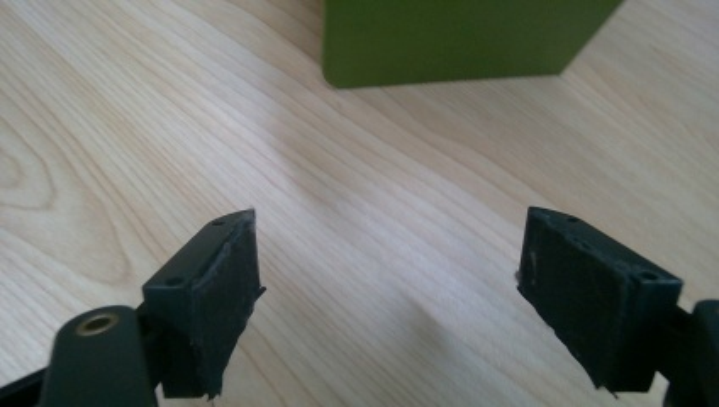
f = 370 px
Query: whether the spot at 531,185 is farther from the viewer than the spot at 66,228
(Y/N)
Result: Y
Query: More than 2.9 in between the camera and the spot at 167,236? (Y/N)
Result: Y
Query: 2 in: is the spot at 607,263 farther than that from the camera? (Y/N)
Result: Y
